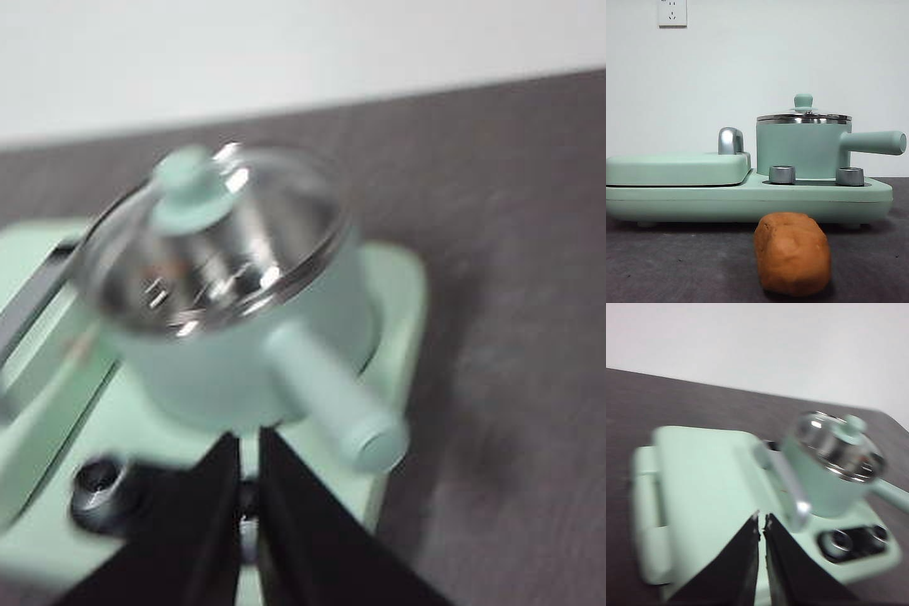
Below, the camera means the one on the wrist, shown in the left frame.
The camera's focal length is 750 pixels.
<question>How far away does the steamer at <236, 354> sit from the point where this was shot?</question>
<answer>Close to 36.6 cm.</answer>
